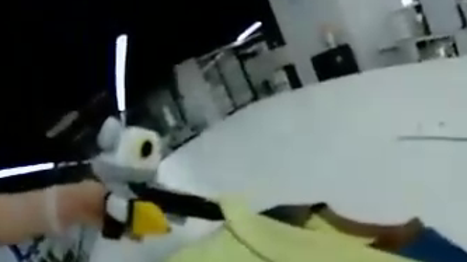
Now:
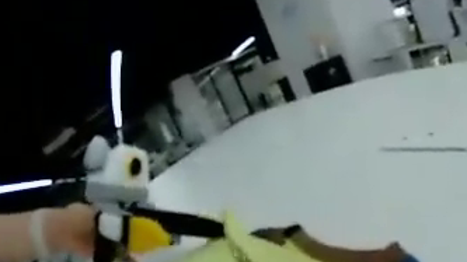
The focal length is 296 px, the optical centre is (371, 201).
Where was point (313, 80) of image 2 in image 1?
[320, 68]
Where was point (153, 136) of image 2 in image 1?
[156, 120]
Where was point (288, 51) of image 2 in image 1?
[295, 37]
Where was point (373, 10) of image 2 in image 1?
[381, 0]
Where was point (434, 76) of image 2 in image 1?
[440, 69]
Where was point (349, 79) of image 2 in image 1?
[356, 68]
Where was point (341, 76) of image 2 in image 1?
[348, 65]
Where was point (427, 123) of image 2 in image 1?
[435, 114]
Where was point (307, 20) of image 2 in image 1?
[314, 8]
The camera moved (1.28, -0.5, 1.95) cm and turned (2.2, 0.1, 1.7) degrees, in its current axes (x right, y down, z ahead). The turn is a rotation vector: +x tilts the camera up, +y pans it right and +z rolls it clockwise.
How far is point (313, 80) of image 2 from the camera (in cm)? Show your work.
Same point in image 1: (320, 68)
Lens distortion: too large to triangulate
Depth by eye ≈ 254.9 cm
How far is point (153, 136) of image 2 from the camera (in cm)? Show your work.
Same point in image 1: (156, 120)
Lens distortion: too large to triangulate
Depth by eye ≈ 446.5 cm
